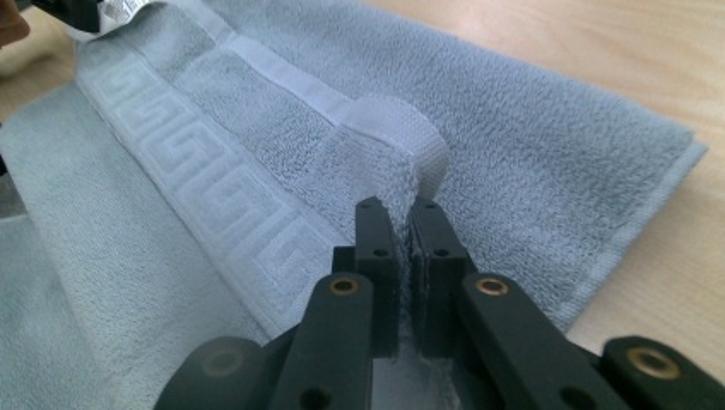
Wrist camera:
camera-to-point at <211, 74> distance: 22.9 centimeters
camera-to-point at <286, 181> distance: 17.4 centimeters
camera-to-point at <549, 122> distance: 13.3 centimeters
